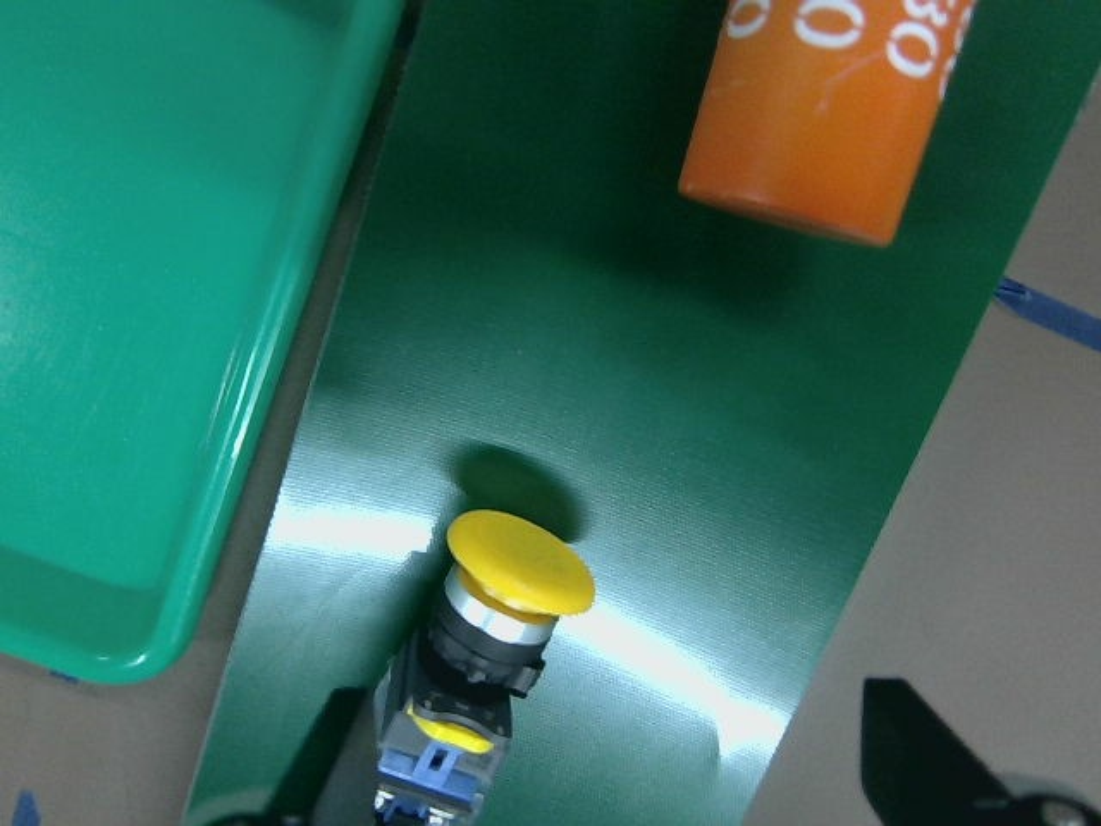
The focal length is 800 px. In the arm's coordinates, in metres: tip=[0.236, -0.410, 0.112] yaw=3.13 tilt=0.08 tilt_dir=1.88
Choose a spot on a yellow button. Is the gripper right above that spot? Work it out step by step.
Yellow button: pixel (518, 560)
Spot straight below the gripper: (594, 595)
Gap right in the picture ≈ -0.018 m
Gap up in the picture ≈ 0.018 m
Picture right, in the arm's axes = (cos(yaw), sin(yaw)) = (cos(3.13), sin(3.13)) = (-1.000, 0.012)
Picture up, in the arm's axes = (-sin(yaw), cos(yaw)) = (-0.012, -1.000)
Move = gap right × picture right + gap up × picture up = -0.018 × (-1.000, 0.012) + 0.018 × (-0.012, -1.000) = (0.018, -0.018) m
Goal = tip + move = (0.236, -0.410) + (0.018, -0.018) = (0.254, -0.428) m
Distance to move = √(0.018² + (-0.018)²) = 0.025 m
Lined up (within 0.02 m)? 0.025 ≥ 0.02, so no
